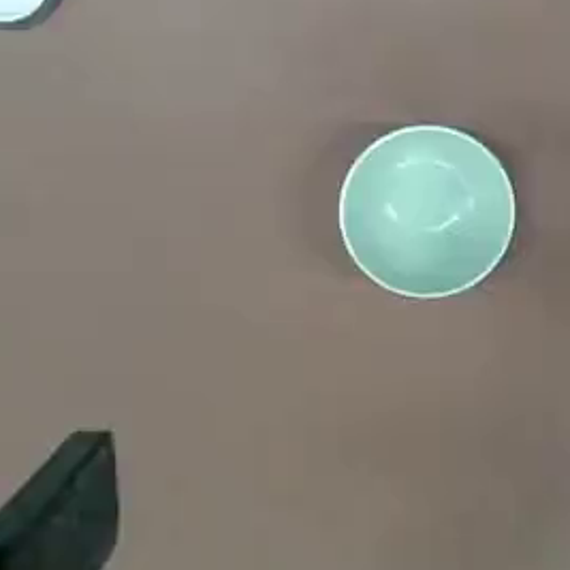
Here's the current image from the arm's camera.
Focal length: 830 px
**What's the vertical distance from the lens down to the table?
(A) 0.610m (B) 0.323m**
A

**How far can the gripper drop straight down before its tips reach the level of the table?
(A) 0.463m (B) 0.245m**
A

